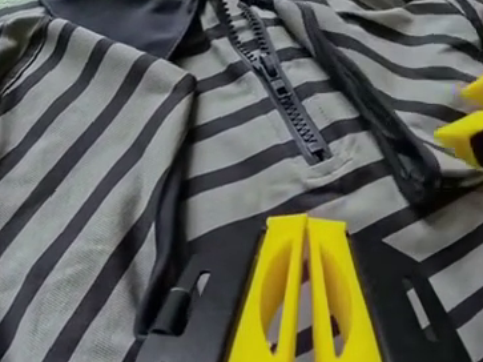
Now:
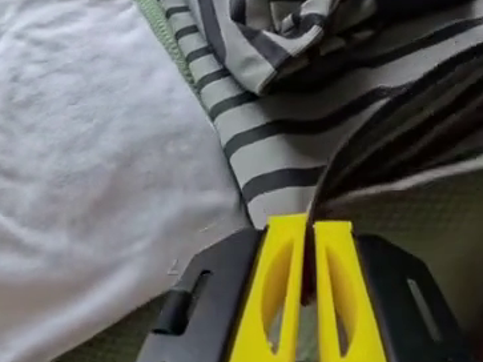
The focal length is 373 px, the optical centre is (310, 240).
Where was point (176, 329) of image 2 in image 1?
on the gripper
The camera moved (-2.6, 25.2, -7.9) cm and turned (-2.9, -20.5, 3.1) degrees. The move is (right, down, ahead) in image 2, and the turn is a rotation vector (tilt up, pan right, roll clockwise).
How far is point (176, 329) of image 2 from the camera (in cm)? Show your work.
In image 1: it moves with the camera, so can't triangulate
Depth: about 8.3 cm
